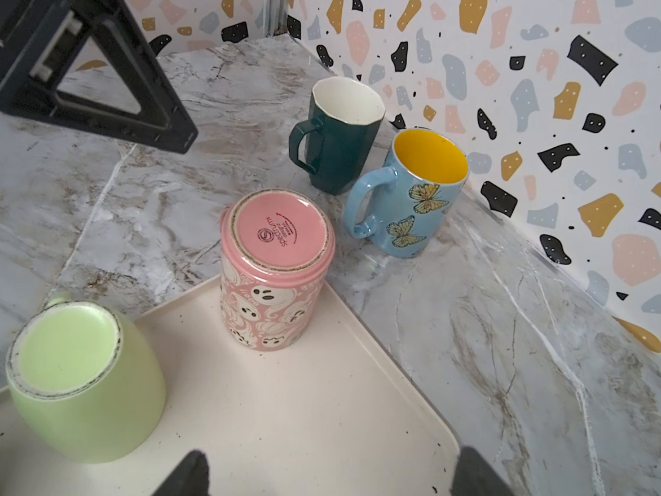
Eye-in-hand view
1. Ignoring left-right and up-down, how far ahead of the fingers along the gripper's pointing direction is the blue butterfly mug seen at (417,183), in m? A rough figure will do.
about 0.29 m
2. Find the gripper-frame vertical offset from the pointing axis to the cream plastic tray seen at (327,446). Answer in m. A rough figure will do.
down: 0.19 m
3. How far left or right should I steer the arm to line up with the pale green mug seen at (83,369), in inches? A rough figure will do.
left: 5 in
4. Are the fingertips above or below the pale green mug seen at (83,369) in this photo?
below
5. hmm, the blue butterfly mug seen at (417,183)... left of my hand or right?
right
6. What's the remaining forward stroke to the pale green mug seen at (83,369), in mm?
about 104 mm
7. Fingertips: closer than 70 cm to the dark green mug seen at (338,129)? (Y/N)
Y
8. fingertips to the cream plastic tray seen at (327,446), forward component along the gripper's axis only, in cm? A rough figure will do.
about 15 cm
